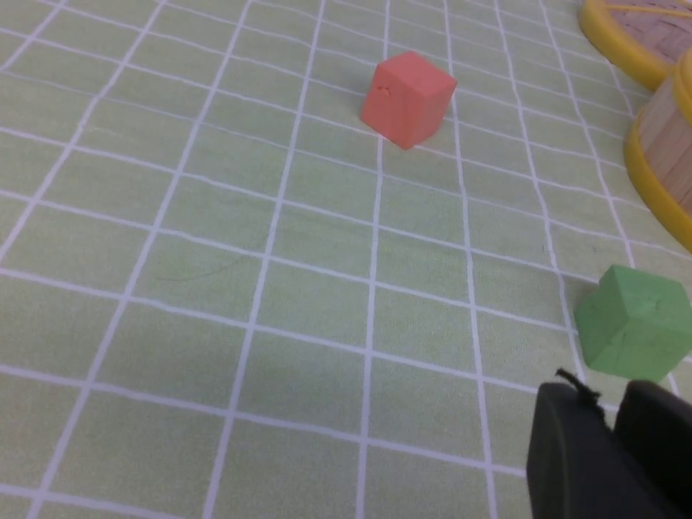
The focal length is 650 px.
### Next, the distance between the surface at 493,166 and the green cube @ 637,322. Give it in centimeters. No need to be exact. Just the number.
15

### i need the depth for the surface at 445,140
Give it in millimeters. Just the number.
393

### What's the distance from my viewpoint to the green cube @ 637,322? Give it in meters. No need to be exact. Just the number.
0.27

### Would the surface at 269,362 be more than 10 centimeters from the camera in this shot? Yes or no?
Yes

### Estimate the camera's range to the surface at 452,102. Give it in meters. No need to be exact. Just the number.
0.43

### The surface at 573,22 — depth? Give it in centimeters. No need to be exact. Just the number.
60

